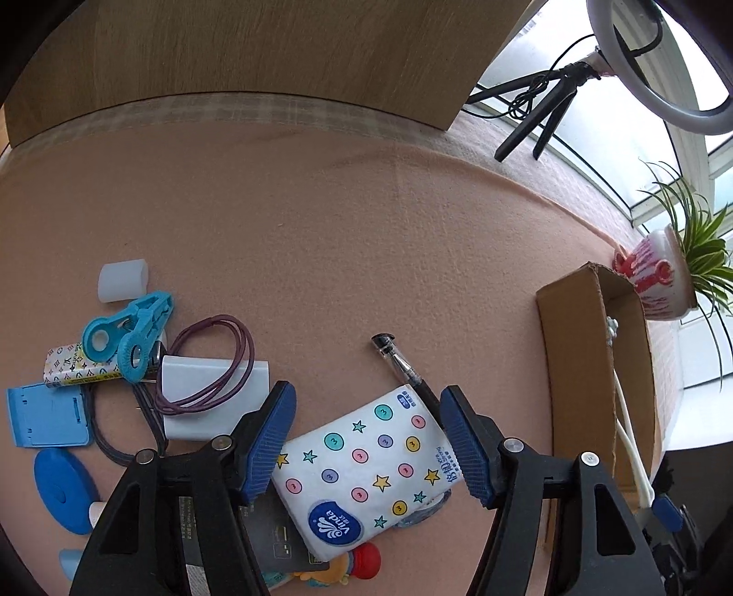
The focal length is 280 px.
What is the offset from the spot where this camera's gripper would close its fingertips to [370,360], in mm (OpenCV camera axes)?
(2, -9, 17)

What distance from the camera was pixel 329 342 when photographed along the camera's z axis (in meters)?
0.14

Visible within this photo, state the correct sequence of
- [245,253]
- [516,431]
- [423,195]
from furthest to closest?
[423,195] → [516,431] → [245,253]

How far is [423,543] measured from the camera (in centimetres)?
12.4

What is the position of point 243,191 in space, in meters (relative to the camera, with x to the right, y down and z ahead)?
(-0.076, -0.074, 0.149)

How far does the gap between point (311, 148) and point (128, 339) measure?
170mm

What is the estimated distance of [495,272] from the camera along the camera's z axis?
8.10 inches

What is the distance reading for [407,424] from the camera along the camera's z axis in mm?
114

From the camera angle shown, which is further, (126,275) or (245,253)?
(245,253)

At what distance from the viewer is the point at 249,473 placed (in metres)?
0.07

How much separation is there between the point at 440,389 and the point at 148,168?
0.787ft

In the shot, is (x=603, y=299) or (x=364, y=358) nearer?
(x=364, y=358)

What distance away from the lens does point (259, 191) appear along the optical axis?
153 mm

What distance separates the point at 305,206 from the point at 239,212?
0.133ft

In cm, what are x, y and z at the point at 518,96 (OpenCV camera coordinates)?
(18.8, -26.9, 23.6)

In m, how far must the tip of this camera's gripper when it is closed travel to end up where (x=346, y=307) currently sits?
0.04

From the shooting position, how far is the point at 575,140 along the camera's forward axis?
0.40 m

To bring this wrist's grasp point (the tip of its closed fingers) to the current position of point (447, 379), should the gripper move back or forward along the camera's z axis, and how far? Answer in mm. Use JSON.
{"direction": "forward", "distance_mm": 31}

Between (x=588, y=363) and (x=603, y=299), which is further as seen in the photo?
(x=603, y=299)

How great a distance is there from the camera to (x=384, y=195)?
7.34 inches

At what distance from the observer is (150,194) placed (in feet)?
0.41

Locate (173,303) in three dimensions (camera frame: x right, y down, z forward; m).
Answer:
(-0.096, -0.005, 0.115)

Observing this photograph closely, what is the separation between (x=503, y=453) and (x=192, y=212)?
184 millimetres

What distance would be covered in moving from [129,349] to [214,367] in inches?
1.49

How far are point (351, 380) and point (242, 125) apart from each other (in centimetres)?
19.8

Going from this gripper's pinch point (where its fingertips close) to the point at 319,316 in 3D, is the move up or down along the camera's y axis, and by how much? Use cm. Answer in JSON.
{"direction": "up", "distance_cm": 3.3}

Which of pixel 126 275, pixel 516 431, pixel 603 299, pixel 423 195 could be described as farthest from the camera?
pixel 603 299
